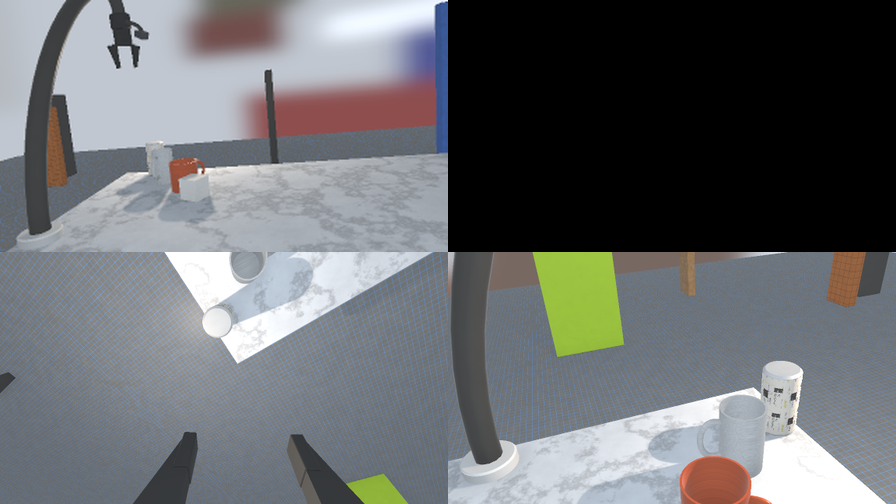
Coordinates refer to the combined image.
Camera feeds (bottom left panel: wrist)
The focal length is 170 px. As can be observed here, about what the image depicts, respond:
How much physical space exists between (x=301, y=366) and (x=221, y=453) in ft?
3.474

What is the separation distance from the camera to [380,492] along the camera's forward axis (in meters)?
1.458

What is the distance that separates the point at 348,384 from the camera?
1.191 meters

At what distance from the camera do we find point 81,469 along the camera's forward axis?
1.864 m

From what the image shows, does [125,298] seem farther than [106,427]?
No

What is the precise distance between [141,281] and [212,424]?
112.9cm

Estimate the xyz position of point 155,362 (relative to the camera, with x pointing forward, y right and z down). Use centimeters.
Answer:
(122.5, -50.0, -11.4)

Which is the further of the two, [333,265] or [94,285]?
[94,285]

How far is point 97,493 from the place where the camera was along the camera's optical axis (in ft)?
6.762

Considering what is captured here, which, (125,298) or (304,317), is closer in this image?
(304,317)

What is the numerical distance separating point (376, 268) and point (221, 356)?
2.842ft

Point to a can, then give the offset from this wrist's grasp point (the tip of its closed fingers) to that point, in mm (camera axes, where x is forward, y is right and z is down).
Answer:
[218,321], offset (239, -24, -165)

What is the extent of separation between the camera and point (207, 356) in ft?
3.853

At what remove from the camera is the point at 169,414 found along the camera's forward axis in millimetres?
1428

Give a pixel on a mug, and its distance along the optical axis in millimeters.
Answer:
(248, 265), 409 millimeters

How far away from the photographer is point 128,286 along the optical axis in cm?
101.5

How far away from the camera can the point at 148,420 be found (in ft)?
4.854

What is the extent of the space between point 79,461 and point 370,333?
279.7 centimetres

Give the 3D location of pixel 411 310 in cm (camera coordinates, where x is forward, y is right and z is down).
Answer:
(96.5, 107.3, -38.2)
